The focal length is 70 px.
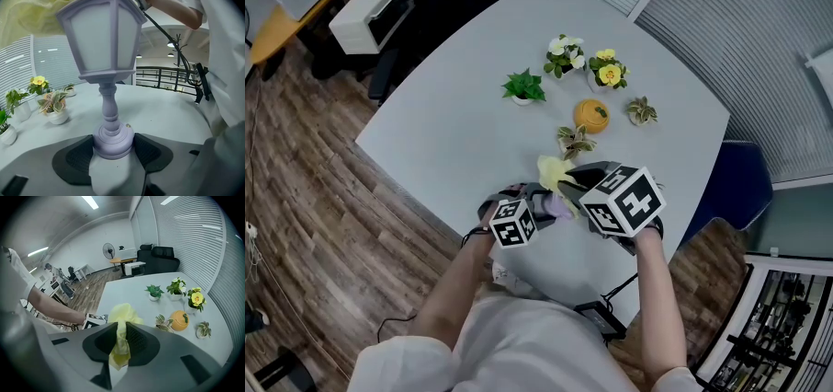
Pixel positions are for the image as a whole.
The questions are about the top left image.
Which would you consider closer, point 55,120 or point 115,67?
point 115,67

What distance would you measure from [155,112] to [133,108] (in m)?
0.068

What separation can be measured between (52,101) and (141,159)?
0.678 feet

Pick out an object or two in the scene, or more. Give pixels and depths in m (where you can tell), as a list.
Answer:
- black cable [168, 35]
- pale lilac lantern-shaped lamp [106, 44]: 0.039 m
- yellow cloth [33, 9]

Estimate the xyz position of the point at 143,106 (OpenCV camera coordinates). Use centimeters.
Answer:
(6.9, 2.9, 22.1)

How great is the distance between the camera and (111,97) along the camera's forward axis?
0.231 ft

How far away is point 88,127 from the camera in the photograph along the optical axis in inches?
5.24

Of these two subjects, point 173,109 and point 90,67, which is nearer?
point 90,67

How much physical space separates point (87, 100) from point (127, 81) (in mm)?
2052

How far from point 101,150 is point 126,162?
0.125 ft

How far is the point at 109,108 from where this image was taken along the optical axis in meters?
0.076

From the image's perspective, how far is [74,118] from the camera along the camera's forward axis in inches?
6.15

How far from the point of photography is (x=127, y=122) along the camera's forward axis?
15.2 cm

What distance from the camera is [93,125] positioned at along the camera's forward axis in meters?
0.139

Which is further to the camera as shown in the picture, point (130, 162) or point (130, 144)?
point (130, 144)

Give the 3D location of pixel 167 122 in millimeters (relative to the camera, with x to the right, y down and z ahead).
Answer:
(109, 59, 146)

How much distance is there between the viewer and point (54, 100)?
115 millimetres

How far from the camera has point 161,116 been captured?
6.59 inches
